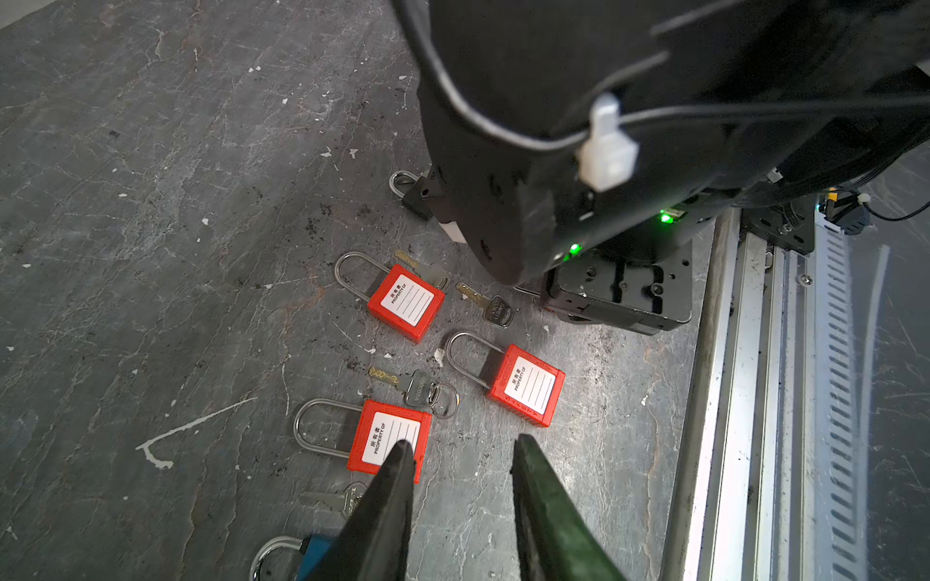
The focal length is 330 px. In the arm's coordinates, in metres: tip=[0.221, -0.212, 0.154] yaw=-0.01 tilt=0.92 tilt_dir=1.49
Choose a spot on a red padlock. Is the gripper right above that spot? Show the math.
Red padlock: at (389, 422)
Going straight down, the gripper lands at: (442, 453)
Error right in the picture ~ -0.035 m
Error up in the picture ~ 0.018 m
Picture right, in the arm's axes = (cos(yaw), sin(yaw)) = (cos(-0.01), sin(-0.01)) = (1.000, -0.010)
Picture up, in the arm's axes = (-sin(yaw), cos(yaw)) = (0.010, 1.000)
Move = error right * picture right + error up * picture up = -0.035 * (1.000, -0.010) + 0.018 * (0.010, 1.000) = (-0.035, 0.018) m
New position = tip + move = (0.221, -0.212) + (-0.035, 0.018) = (0.186, -0.194) m
Length of the move = sqrt((-0.035)**2 + 0.018**2) = 0.039 m
Lined up (within 0.02 m)? 0.039 >= 0.02, so no
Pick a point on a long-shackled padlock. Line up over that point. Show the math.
Long-shackled padlock: at (524, 388)
Going straight down, the gripper lands at: (442, 453)
Error right in the picture ~ 0.056 m
Error up in the picture ~ 0.038 m
Picture right, in the arm's axes = (cos(yaw), sin(yaw)) = (cos(-0.01), sin(-0.01)) = (1.000, -0.010)
Picture up, in the arm's axes = (-sin(yaw), cos(yaw)) = (0.010, 1.000)
Move = error right * picture right + error up * picture up = 0.056 * (1.000, -0.010) + 0.038 * (0.010, 1.000) = (0.056, 0.037) m
New position = tip + move = (0.221, -0.212) + (0.056, 0.037) = (0.277, -0.175) m
Length of the move = sqrt(0.056**2 + 0.037**2) = 0.067 m
Lined up already (within 0.02 m)? 0.067 >= 0.02, so no
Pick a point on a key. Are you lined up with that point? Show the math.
Key: at (499, 311)
Going straight down, the gripper lands at: (442, 453)
Error right in the picture ~ 0.045 m
Error up in the picture ~ 0.096 m
Picture right, in the arm's axes = (cos(yaw), sin(yaw)) = (cos(-0.01), sin(-0.01)) = (1.000, -0.010)
Picture up, in the arm's axes = (-sin(yaw), cos(yaw)) = (0.010, 1.000)
Move = error right * picture right + error up * picture up = 0.045 * (1.000, -0.010) + 0.096 * (0.010, 1.000) = (0.046, 0.096) m
New position = tip + move = (0.221, -0.212) + (0.046, 0.096) = (0.267, -0.116) m
Length of the move = sqrt(0.046**2 + 0.096**2) = 0.106 m
Lined up (within 0.02 m)? 0.106 >= 0.02, so no
